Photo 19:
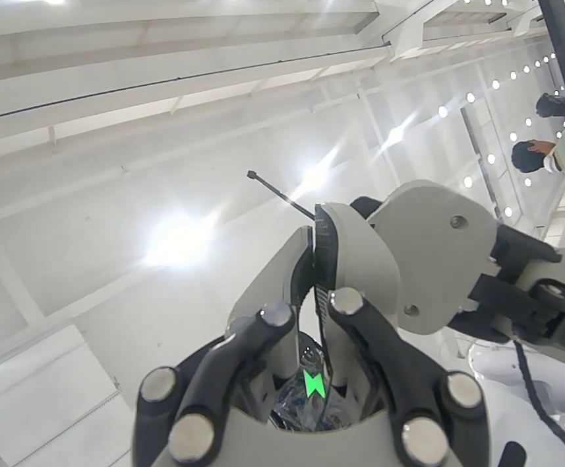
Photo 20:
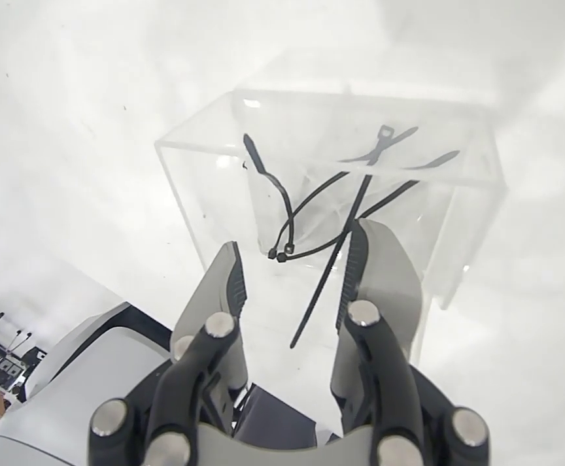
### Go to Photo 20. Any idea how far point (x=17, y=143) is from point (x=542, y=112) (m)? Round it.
0.3 m

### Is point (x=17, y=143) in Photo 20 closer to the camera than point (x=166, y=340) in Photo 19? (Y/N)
Y

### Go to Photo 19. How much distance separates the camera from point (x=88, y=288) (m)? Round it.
5.5 m

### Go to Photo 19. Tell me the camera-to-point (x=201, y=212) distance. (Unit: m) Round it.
5.9 m

